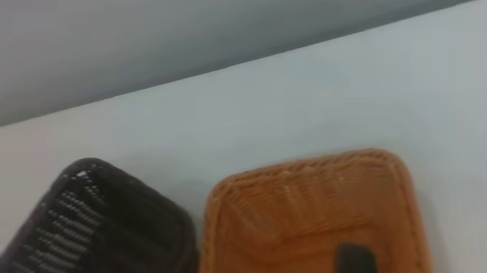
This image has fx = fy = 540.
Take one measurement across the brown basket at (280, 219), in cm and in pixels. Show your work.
Physical size ≈ 20.1 cm
Opposite edges: (203, 246), (426, 246)
Size in pixels = 426 - 203 = 223 px
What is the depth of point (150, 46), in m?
0.795
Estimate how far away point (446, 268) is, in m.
0.506
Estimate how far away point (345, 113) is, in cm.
63.4
